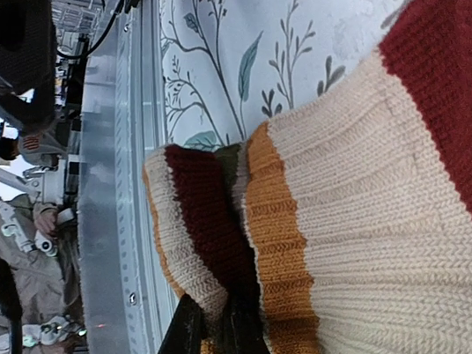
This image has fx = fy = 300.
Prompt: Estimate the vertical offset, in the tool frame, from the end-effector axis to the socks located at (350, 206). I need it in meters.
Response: 0.049 up

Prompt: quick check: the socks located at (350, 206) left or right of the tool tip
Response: right

